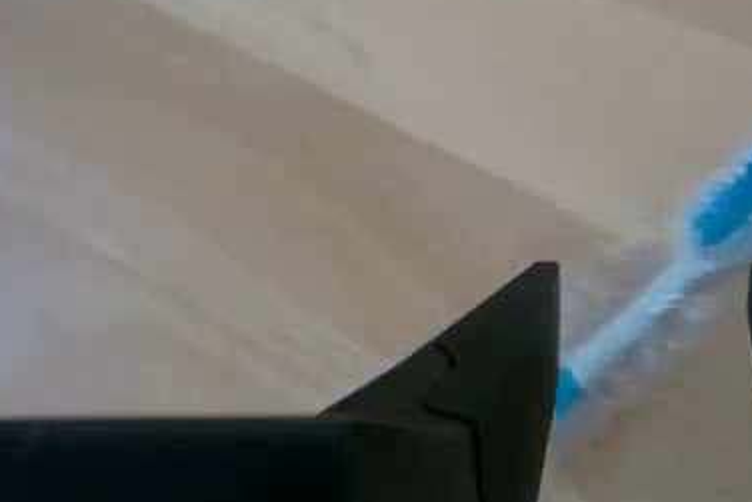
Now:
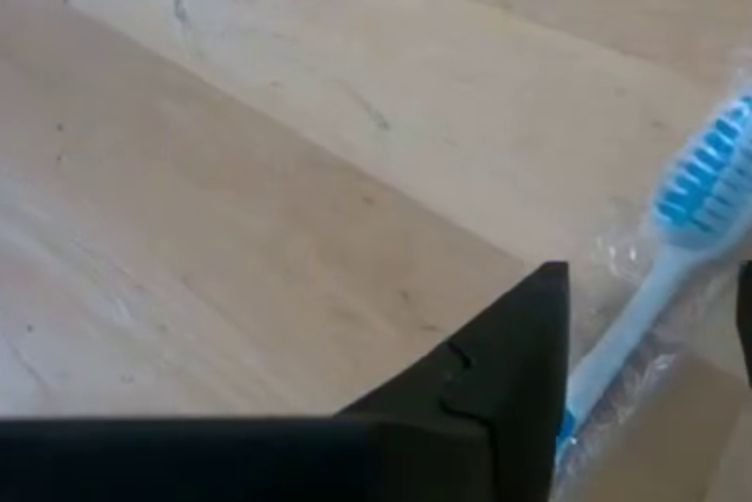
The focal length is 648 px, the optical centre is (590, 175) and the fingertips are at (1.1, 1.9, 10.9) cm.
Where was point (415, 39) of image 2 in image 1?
out of view
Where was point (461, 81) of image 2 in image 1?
[452, 28]
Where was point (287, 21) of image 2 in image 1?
out of view
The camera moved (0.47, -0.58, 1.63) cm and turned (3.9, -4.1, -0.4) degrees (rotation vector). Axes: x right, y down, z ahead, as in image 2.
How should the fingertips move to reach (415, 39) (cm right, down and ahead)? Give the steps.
Same point in image 1: out of view, so can't triangulate
Estimated depth ~ 15.2 cm
Right of the camera = (x - centre x) * depth / focal length = (415 - 590) * 15.2 / 648 = -4.1 cm
Down from the camera = (y - centre y) * depth / focal length = (39 - 175) * 15.2 / 648 = -3.2 cm
From the fingertips = (right, down, depth) - fingertips = (-4.1, -3.2, 15.2) - (1.1, 1.9, 10.9) = (-5.2, -5.1, 4.3) cm
Would closing now pinch that exact spot? no
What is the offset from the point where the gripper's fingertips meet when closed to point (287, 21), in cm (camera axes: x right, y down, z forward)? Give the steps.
Same point in image 1: out of view, so can't triangulate
Estimated depth ~ 17.0 cm
Right of the camera = (x - centre x) * depth / focal length = (287 - 590) * 17.0 / 648 = -7.9 cm
Down from the camera = (y - centre y) * depth / focal length = (21 - 175) * 17.0 / 648 = -4.0 cm
From the fingertips = (right, down, depth) - fingertips = (-7.9, -4.0, 17.0) - (1.1, 1.9, 10.9) = (-9.0, -5.9, 6.1) cm
Would closing now pinch that exact spot? no
